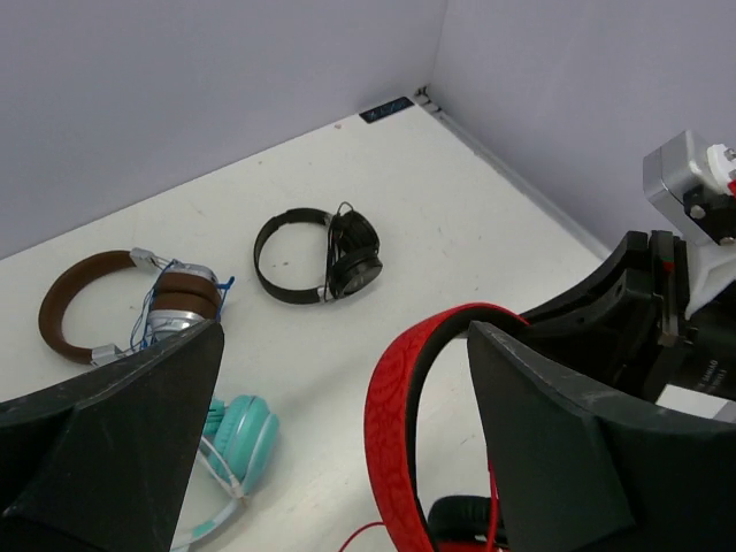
With scissors working down from the picture's top, which of the red-edged black headband at <399, 374> or the headphones at <353, 265> do they reach first? The headphones
If a flash went off at the camera, which object would its light reach last, the headphones at <353, 265> or the red-edged black headband at <399, 374>? The headphones
Considering only the red-edged black headband at <399, 374> and the headphones at <353, 265>, is the headphones at <353, 265> in the background or the foreground? The background
